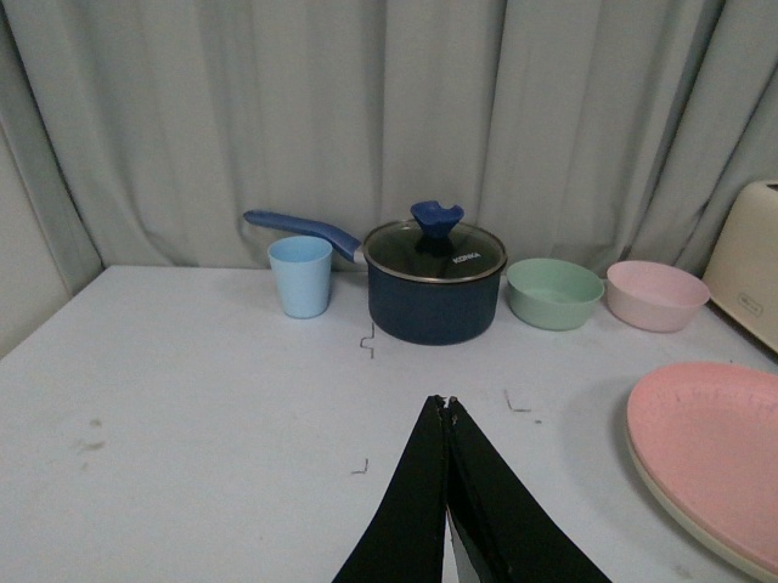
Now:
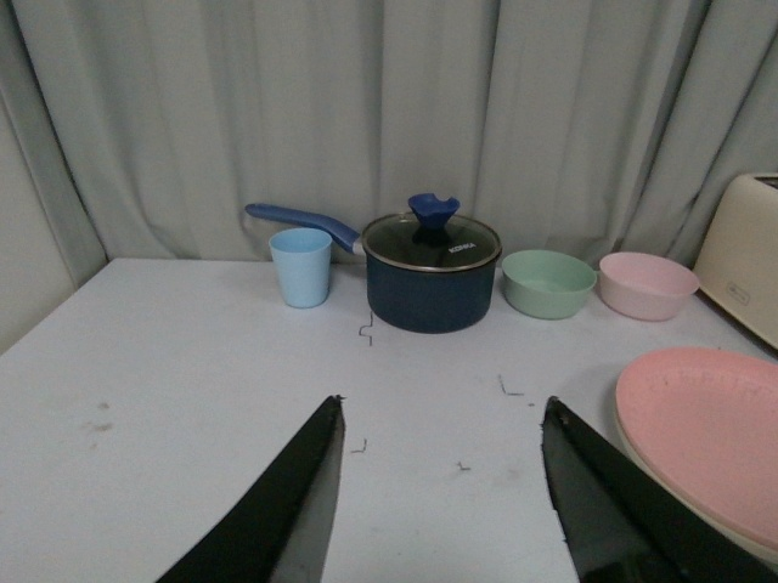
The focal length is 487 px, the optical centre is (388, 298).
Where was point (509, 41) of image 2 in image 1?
[516, 45]
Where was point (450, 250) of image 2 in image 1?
[454, 260]
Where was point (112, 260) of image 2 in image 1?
[107, 267]
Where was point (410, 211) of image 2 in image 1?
[412, 219]
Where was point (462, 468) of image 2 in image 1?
hidden
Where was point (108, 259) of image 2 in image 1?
[104, 266]
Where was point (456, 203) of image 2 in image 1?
[460, 211]
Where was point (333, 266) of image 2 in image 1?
[334, 274]
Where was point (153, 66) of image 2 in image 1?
[149, 70]
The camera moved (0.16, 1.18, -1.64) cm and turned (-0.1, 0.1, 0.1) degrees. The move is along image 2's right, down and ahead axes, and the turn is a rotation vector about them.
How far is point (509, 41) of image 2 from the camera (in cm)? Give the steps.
Match in image 1: (516, 45)
Lens distortion: small
With the camera's turn undone = (516, 45) rotated by (0.1, -0.1, -0.1) degrees = (515, 44)
Parallax in x = 515 - 509 = 6 px, too small to triangulate
Estimated depth: about 52.8 cm
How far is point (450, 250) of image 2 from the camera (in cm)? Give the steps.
Match in image 1: (454, 260)
Lens distortion: small
With the camera's turn undone = (454, 260) rotated by (0.1, -0.1, -0.1) degrees = (453, 259)
Parallax in y = 259 - 250 = 9 px, too small to triangulate
Estimated depth: about 55.1 cm
